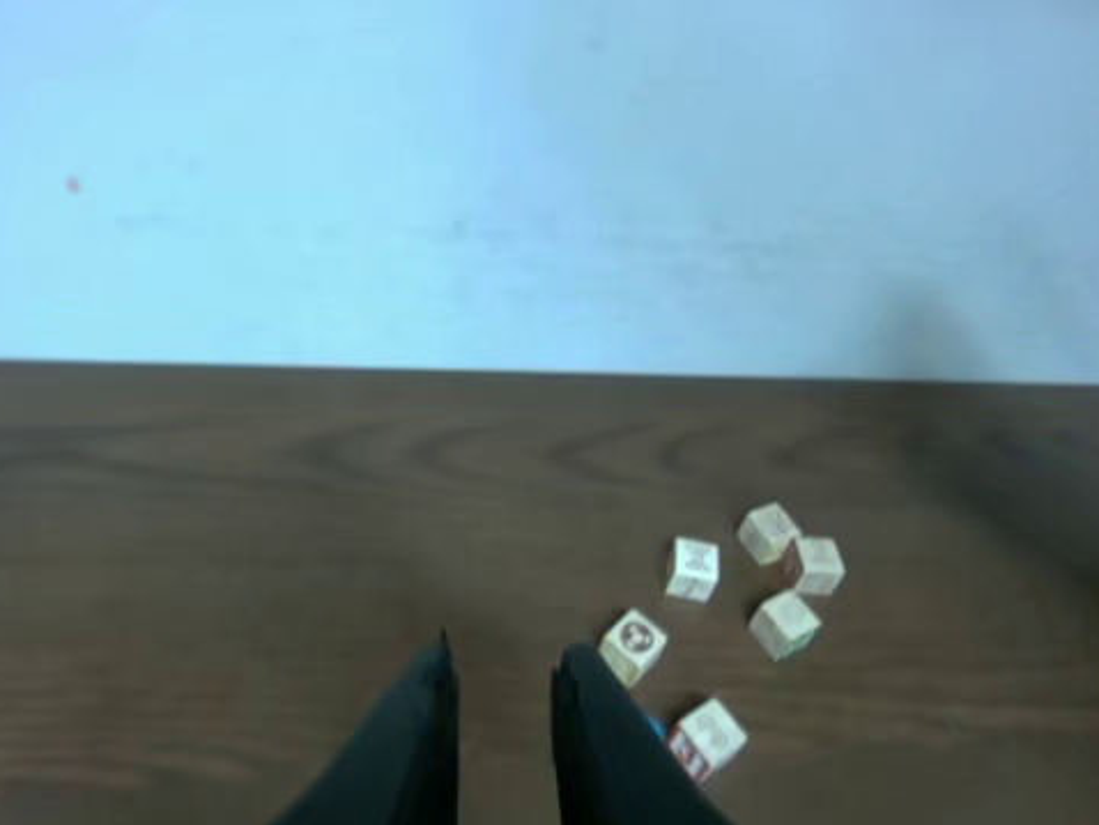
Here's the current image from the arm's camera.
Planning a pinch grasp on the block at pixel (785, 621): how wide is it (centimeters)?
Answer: I'd estimate 4.0 centimeters.
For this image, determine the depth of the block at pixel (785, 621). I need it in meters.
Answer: Close to 0.494 meters.
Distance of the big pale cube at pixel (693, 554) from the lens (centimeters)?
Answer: Looks like 52.5 centimeters.
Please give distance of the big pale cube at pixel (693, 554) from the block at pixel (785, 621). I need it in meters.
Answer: My estimate is 0.073 meters.
